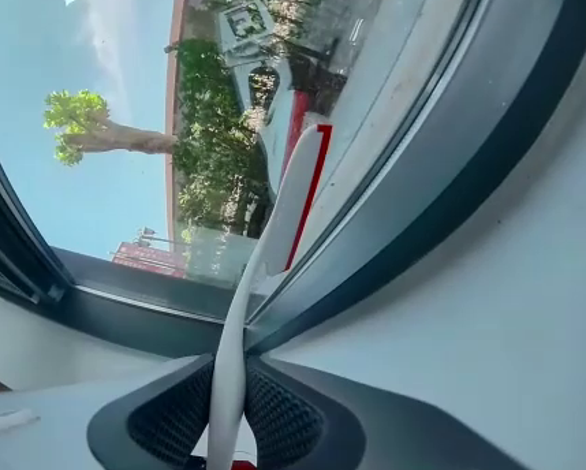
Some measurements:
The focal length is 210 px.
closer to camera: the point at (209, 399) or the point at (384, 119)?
point at (209, 399)

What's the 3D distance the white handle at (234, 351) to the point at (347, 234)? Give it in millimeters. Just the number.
178

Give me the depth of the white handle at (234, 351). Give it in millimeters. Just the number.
94

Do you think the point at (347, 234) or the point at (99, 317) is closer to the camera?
point at (347, 234)

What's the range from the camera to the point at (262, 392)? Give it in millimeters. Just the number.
77

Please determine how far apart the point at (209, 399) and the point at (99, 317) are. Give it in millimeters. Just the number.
599

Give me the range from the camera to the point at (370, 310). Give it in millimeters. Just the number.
241

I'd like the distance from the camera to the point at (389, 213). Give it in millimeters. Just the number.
185

